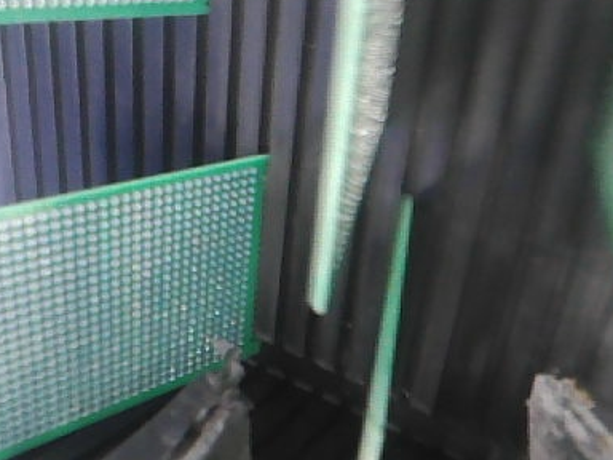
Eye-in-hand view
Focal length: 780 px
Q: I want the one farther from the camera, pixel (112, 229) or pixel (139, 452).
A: pixel (112, 229)
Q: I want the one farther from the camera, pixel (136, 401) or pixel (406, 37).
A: pixel (136, 401)
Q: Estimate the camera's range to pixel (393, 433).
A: 0.192 m
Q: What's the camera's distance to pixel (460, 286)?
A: 0.174 m
